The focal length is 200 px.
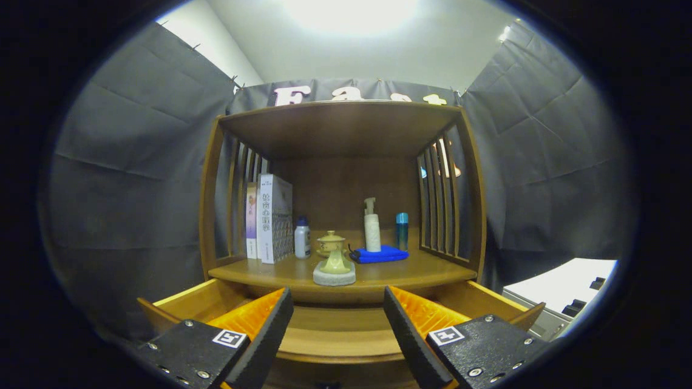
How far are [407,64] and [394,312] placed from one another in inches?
101.22

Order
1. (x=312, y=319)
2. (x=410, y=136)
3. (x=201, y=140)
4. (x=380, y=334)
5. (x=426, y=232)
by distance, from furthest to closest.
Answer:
(x=201, y=140), (x=426, y=232), (x=410, y=136), (x=312, y=319), (x=380, y=334)

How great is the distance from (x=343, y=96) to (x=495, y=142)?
1146mm

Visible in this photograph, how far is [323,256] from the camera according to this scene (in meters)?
0.526

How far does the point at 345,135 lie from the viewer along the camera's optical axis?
513mm

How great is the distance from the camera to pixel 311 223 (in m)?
0.660

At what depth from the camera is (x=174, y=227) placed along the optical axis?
632mm

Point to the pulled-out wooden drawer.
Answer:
(339, 335)

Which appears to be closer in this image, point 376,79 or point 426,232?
point 426,232

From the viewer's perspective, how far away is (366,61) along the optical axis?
1.831 metres

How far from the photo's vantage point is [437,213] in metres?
0.504

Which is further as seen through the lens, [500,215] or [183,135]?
[500,215]

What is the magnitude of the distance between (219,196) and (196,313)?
790 mm

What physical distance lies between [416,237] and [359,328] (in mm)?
434

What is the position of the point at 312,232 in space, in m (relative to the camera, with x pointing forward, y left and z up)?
(0.654, 0.111, -0.145)

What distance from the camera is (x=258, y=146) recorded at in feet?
1.758

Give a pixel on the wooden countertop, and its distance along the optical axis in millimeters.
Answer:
(403, 275), 350 millimeters

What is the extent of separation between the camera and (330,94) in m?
1.357

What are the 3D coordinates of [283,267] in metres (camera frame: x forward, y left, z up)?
(0.411, 0.142, -0.190)
